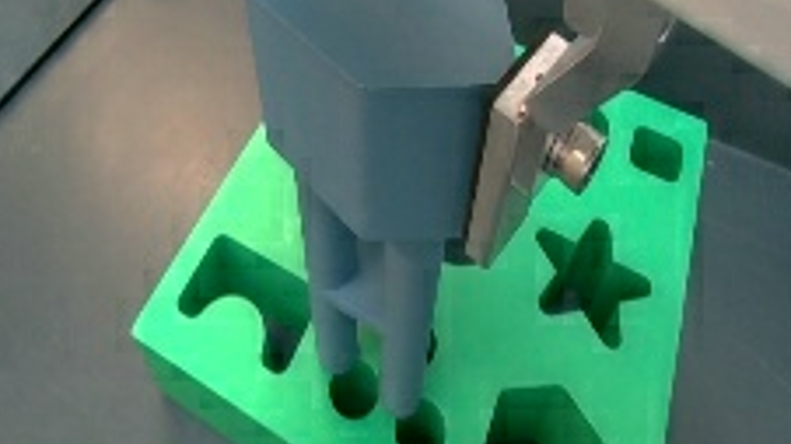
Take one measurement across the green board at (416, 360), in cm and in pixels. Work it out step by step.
Physical size: about 23.9 cm
Edges: (139, 321), (669, 397)
Apparent size = sqrt((669 - 139)^2 + (397 - 321)^2) = 535 px
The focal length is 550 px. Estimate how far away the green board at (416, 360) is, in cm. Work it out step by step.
Depth = focal length * physical size / apparent size = 550 * 23.9 / 535 = 24.6 cm
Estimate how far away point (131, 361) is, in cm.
29.9
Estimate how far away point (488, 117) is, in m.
0.115
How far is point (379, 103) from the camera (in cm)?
11.4
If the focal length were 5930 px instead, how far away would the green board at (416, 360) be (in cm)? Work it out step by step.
Depth = focal length * physical size / apparent size = 5930 * 23.9 / 535 = 264.9 cm
